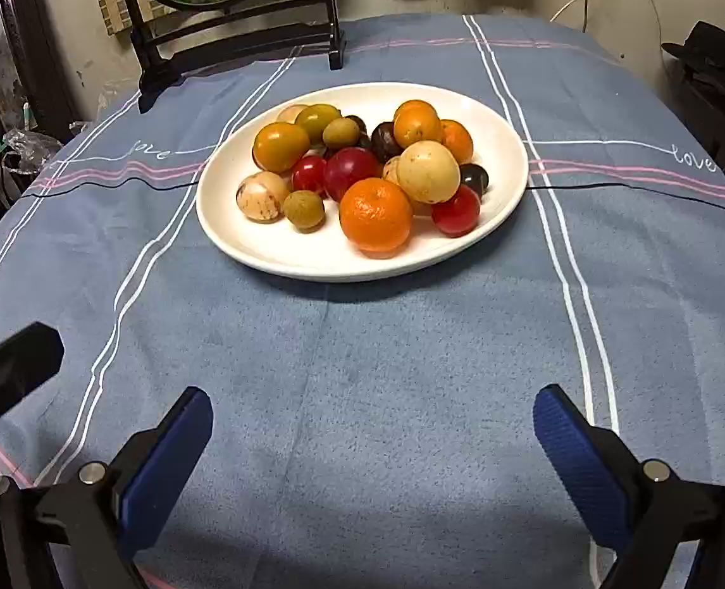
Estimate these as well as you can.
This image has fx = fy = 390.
Along the viewing direction, how far away is the point at <613, 2>? Tell me briefly.
The point at <613, 2> sits about 758 mm away.
Does the tan spotted fruit at <262, 196> fall at a range of less than 600 mm from the camera? (Y/N)
Y
Estimate the distance from the camera to the big orange at <376, 213>. Tell me briefly.
About 225 mm from the camera.
How much farther than the blue cloth at <380, 404> is the dark red fruit at <352, 172> from the camera? Tell me briefly.
Roughly 57 mm farther from the camera.
Length of the straight line joining the big orange at <376, 213> and the blue cloth at <380, 404>? Tell me briefly.
About 108 mm apart.
The small red fruit at <456, 211> and the point at <681, 405>: which one is nearer to the camera? Tell me briefly.
The point at <681, 405>, by the look of it.
Is the point at <687, 345> farther from the camera than the point at <92, 186>, or is it the other way around? Tell me briefly.
I think the point at <92, 186>.
